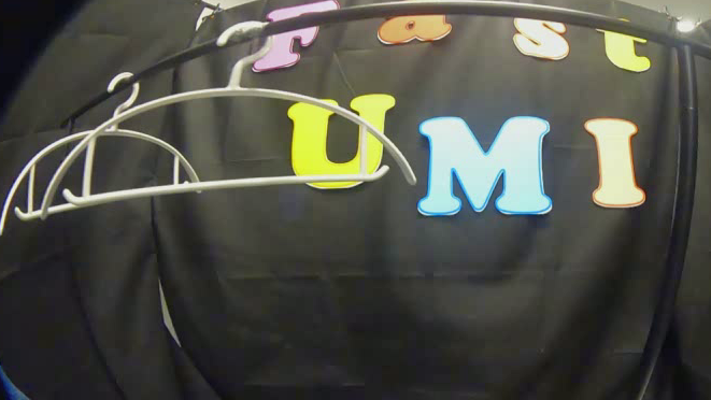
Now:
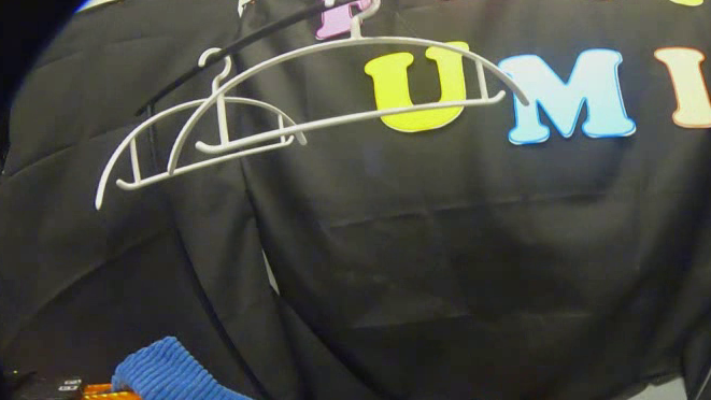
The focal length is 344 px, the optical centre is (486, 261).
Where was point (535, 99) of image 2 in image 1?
[450, 168]
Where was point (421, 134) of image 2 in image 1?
[331, 192]
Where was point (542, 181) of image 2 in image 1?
[448, 256]
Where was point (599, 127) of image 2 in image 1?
[513, 203]
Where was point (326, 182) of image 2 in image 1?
[230, 229]
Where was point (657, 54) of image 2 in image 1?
[588, 125]
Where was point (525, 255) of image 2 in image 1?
[421, 331]
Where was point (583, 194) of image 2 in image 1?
[488, 271]
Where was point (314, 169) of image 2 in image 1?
[219, 214]
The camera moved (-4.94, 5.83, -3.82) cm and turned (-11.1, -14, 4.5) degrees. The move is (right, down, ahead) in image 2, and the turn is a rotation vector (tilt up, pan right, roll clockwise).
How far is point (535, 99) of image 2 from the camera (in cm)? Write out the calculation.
In image 1: (450, 168)
Lens distortion: too large to triangulate
Depth by eye ≈ 85.4 cm
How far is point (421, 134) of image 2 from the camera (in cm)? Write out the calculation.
In image 1: (331, 192)
Lens distortion: too large to triangulate
Depth by eye ≈ 92.8 cm
